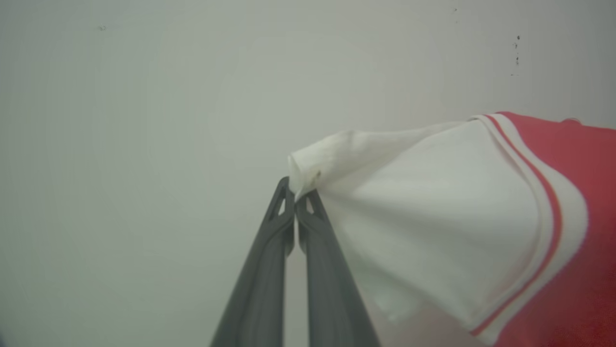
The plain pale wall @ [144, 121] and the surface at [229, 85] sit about 0.137 m from each other.
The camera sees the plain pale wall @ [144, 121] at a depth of 0.350 m.
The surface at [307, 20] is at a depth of 0.363 m.
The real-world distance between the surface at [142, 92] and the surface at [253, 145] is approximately 0.180 m.
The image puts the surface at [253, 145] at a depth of 0.374 m.
